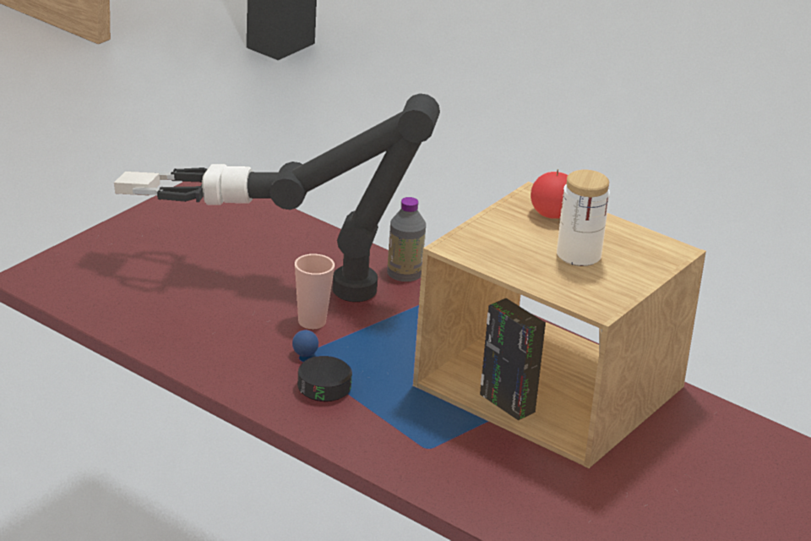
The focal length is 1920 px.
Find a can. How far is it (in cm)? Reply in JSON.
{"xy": [324, 379], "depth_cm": 298.2}
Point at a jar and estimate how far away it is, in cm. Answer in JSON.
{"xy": [583, 217], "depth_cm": 284.7}
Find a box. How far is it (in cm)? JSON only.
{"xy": [512, 358], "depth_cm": 292.7}
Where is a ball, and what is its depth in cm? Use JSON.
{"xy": [305, 343], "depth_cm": 306.9}
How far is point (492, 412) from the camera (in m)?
2.98
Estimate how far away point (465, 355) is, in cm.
311.3
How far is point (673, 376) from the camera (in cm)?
303.7
